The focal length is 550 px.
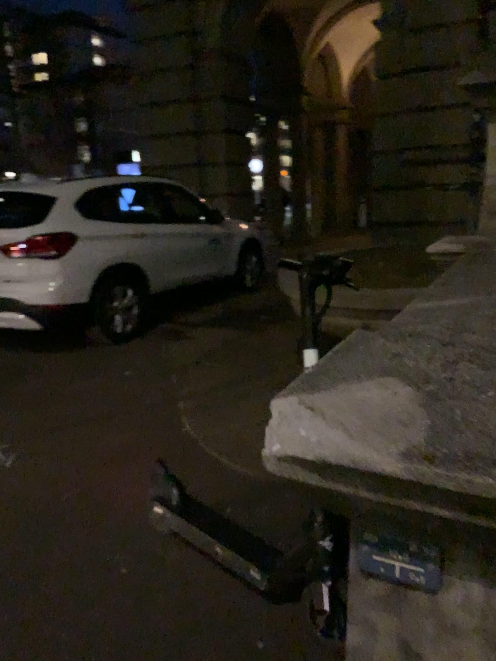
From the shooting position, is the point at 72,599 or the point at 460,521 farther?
the point at 72,599

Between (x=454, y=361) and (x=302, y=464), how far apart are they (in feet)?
1.17

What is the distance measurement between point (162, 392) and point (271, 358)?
3.21ft

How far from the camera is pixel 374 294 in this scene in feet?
9.48

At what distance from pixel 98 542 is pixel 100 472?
574mm

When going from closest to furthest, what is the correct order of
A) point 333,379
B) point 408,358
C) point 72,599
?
point 333,379 < point 408,358 < point 72,599

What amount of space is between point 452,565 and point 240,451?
230 cm

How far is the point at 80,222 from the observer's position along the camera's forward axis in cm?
487

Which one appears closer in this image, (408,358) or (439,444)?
(439,444)

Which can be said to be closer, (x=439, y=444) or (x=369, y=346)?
(x=439, y=444)

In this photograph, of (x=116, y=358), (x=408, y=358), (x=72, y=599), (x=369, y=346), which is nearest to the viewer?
(x=408, y=358)

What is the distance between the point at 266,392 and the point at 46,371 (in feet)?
5.82

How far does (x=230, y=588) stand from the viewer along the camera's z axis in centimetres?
194

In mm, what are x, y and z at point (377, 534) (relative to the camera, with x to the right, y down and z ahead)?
(166, 270, 708)

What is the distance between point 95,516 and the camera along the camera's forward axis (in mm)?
2377

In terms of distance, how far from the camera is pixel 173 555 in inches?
83.0

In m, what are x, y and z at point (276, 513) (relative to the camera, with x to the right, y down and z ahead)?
(0.13, 0.81, 2.35)

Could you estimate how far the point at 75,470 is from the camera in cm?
278

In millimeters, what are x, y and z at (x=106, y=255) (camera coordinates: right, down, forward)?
(-1268, -609, 4984)

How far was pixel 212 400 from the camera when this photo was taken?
143 inches

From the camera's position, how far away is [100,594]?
6.34 ft

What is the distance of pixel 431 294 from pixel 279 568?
39.7 inches

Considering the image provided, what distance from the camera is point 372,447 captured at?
66 cm
